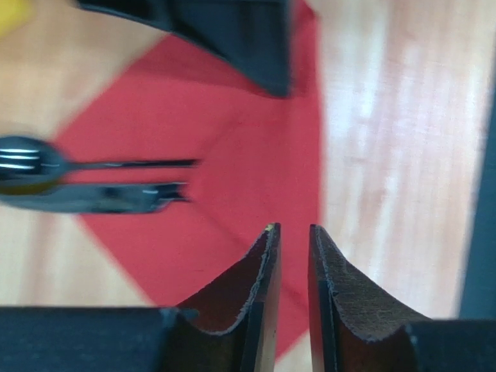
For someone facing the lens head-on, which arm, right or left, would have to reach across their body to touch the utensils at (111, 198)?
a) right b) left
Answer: b
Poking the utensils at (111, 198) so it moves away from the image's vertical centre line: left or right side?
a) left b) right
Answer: b
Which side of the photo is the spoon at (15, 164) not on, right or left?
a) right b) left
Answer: a
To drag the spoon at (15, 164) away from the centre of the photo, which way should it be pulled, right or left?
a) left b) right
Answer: a
